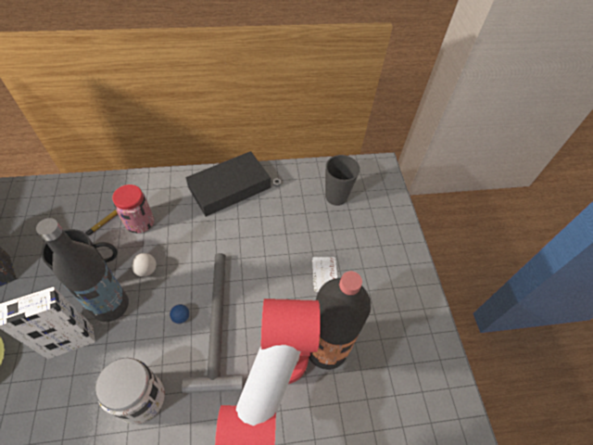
1. Which of these is closer to the viewer: the jar seen at x=130, y=390 or the ball seen at x=179, y=313?
(A) the ball
(B) the jar
B
2. Depth-wise, which is further back, the spot at x=451, y=186 or the box seen at x=46, y=323?
(A) the spot at x=451, y=186
(B) the box seen at x=46, y=323
A
3. What's the additional depth of the spot at x=165, y=145 compared with the spot at x=262, y=383?
(A) 848 mm
(B) 391 mm
A
4. Say the depth of the spot at x=180, y=323.
(A) 1737 mm
(B) 410 mm
(C) 844 mm
C
5. The spot at x=271, y=128 — depth?
(A) 2118 mm
(B) 1389 mm
B
6. How far back from the lens is the spot at x=217, y=151?
(A) 2188 mm
(B) 1445 mm
B
7. What distance separates the spot at x=111, y=321 from the camera?
(A) 1884 mm
(B) 859 mm
B
